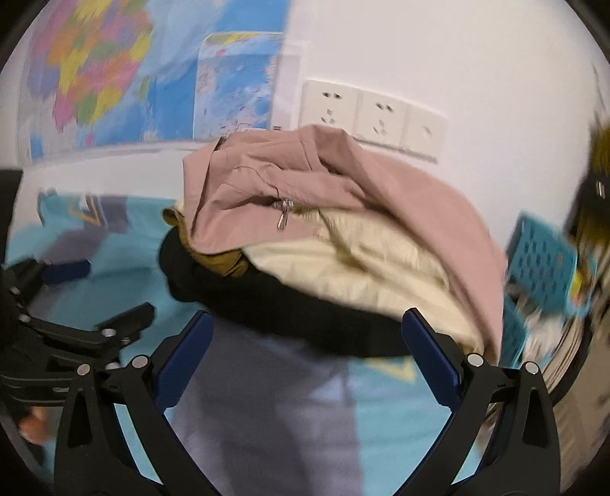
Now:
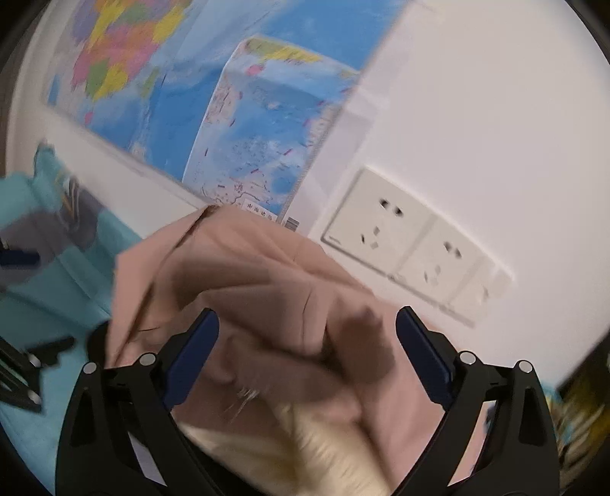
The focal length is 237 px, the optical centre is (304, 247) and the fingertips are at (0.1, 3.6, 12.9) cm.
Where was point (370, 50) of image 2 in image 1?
[285, 18]
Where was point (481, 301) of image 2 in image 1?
[428, 139]
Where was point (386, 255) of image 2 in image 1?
[342, 125]
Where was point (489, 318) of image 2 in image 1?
[445, 152]
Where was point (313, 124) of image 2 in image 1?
[268, 69]
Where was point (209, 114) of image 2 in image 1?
[199, 89]
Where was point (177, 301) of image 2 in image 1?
[227, 172]
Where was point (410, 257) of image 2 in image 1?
[358, 120]
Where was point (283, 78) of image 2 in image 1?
[239, 51]
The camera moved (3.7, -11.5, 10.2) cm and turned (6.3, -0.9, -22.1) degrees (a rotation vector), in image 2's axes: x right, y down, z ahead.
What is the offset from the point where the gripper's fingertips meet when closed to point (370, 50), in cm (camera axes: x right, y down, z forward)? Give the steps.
In image 1: (285, 18)
Lens distortion: too large to triangulate
Estimated depth ≈ 14.6 cm
Right of the camera ≈ 5.7 cm
Down from the camera ≈ -17.0 cm
From the fingertips = (right, down, depth) - fingertips = (5.7, -17.0, 14.6) - (0.1, 3.6, 12.9) = (5.6, -20.6, 1.7) cm
Between the fingers? no
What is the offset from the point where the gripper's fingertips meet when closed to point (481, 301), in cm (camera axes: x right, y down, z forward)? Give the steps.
In image 1: (428, 139)
Lens distortion: too large to triangulate
Estimated depth ≈ 21.1 cm
Right of the camera ≈ 20.4 cm
Down from the camera ≈ 6.3 cm
From the fingertips = (right, down, depth) - fingertips = (20.4, 6.3, 21.1) - (0.1, 3.6, 12.9) = (20.3, 2.7, 8.2) cm
Between the fingers? no
